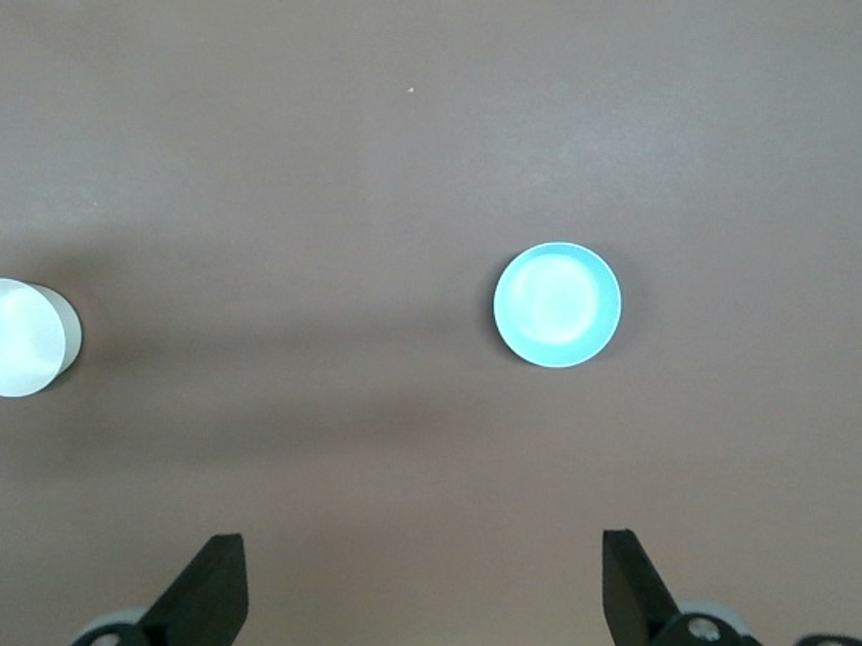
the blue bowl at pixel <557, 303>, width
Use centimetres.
12.3 cm.
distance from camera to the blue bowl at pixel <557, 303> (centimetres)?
61.3 cm.
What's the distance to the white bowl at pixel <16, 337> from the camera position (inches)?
23.5 in.
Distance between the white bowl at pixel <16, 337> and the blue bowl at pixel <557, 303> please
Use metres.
0.541 m.
